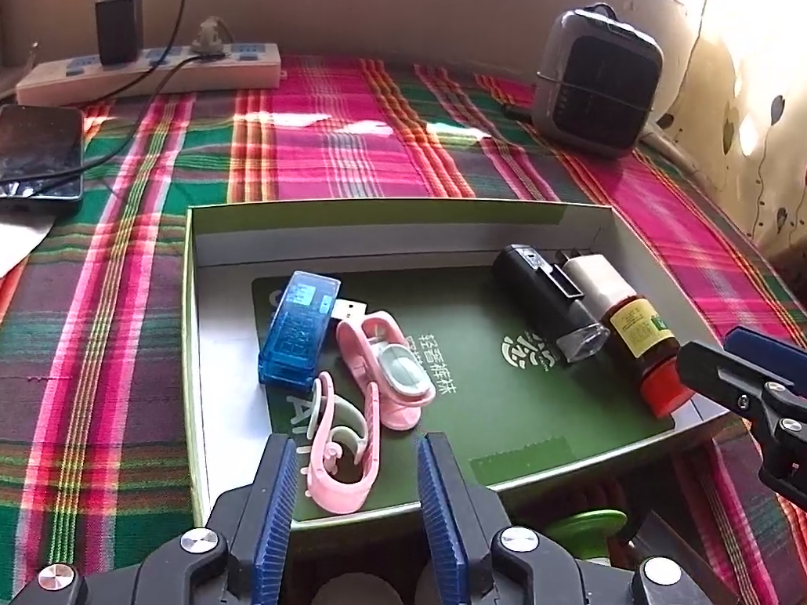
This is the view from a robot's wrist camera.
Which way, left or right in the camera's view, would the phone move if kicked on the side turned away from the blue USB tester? right
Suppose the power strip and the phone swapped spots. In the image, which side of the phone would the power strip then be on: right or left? left
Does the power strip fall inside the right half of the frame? no
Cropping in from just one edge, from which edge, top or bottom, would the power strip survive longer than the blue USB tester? bottom
